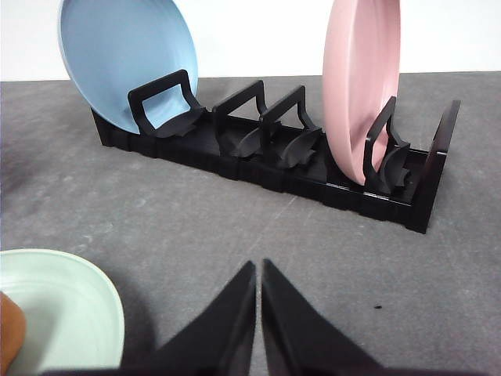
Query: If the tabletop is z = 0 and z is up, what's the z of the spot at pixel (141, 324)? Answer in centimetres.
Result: 0.0
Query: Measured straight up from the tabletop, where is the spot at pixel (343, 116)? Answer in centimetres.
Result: 10.7
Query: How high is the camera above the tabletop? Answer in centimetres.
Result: 21.1
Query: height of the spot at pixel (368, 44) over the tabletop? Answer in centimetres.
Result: 12.6
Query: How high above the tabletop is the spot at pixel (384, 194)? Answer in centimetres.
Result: 2.1
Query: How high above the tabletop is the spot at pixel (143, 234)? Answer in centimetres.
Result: 0.0
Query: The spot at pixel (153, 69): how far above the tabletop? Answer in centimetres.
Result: 7.9
